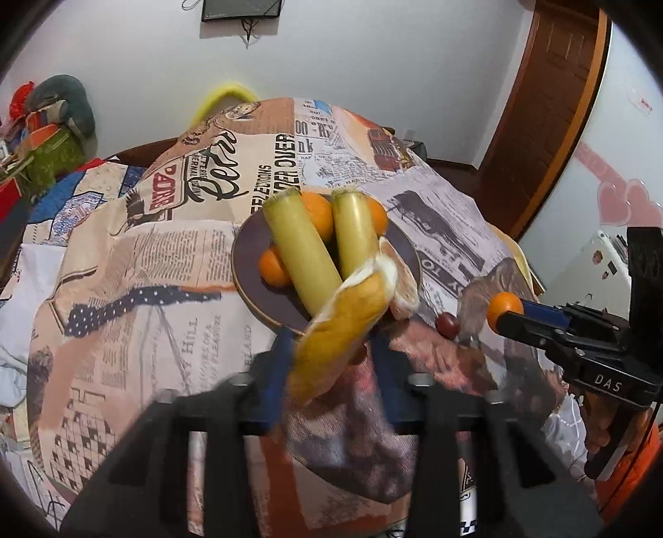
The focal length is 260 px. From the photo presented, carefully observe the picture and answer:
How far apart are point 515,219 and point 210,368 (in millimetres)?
2295

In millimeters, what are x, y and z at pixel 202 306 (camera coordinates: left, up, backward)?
(113, -35, -200)

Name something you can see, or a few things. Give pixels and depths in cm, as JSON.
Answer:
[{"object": "small dark red fruit", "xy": [448, 324], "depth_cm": 22.0}]

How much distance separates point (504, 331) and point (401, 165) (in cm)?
43.0

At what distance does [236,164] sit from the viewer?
0.43 m

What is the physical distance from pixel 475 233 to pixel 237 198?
374 mm

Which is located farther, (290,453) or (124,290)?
(124,290)

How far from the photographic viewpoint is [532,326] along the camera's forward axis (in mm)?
128

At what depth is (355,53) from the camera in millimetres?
1114

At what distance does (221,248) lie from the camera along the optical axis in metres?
0.25

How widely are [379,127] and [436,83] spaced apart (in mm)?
1310

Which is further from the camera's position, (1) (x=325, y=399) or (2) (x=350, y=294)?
(1) (x=325, y=399)

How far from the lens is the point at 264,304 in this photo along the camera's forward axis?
209 millimetres

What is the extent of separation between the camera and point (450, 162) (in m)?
2.02

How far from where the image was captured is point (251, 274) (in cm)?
22.7

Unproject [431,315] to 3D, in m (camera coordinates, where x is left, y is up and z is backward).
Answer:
(-0.099, -0.049, -0.239)

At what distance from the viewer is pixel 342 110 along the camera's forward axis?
651 mm

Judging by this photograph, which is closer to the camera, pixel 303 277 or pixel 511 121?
pixel 303 277
